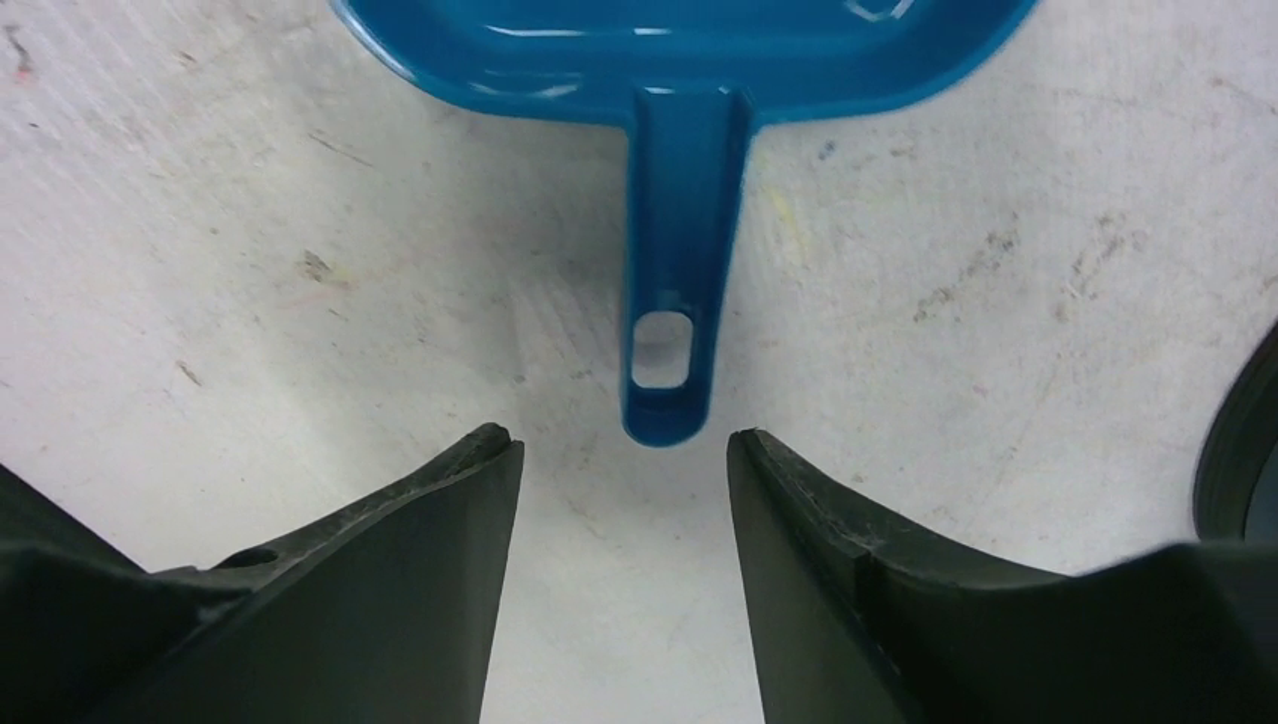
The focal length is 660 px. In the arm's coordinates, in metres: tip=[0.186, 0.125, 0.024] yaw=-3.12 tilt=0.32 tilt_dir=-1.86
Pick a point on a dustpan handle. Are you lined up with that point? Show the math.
Dustpan handle: at (681, 258)
Spot straight below the gripper: (614, 393)
Error right in the picture ≈ 0.016 m
Error up in the picture ≈ 0.037 m
Picture right, in the arm's axes = (cos(yaw), sin(yaw)) = (cos(-3.12), sin(-3.12)) = (-1.000, -0.022)
Picture up, in the arm's axes = (-sin(yaw), cos(yaw)) = (0.022, -1.000)
Move = error right × picture right + error up × picture up = 0.016 × (-1.000, -0.022) + 0.037 × (0.022, -1.000) = (-0.015, -0.037) m
Target = tip + move = (0.186, 0.125) + (-0.015, -0.037) = (0.171, 0.088) m
Distance to move = √((-0.015)² + (-0.037)²) = 0.040 m
Lined up (within 0.02 m)? 0.040 ≥ 0.02, so no
